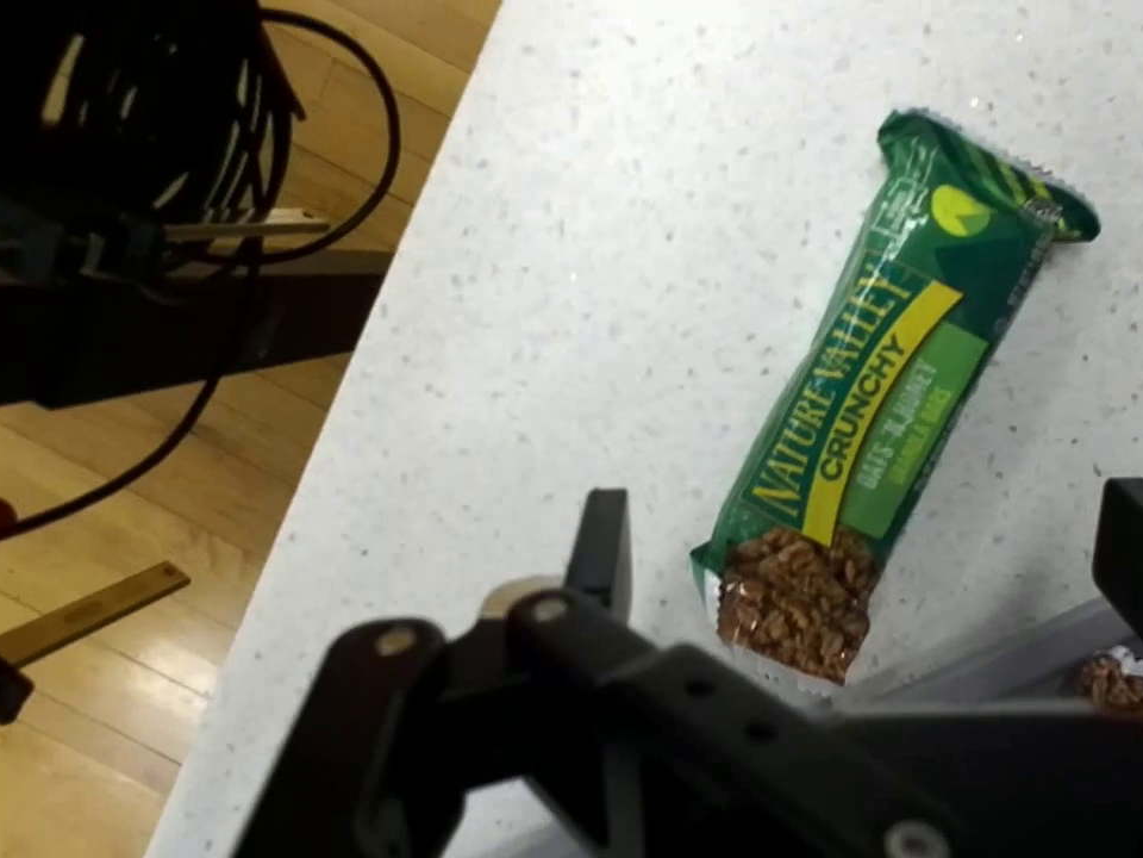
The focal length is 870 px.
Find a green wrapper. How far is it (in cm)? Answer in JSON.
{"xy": [970, 216], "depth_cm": 19.7}
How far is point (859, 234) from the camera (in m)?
0.21
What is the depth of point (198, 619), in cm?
123.2
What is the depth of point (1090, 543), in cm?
22.8
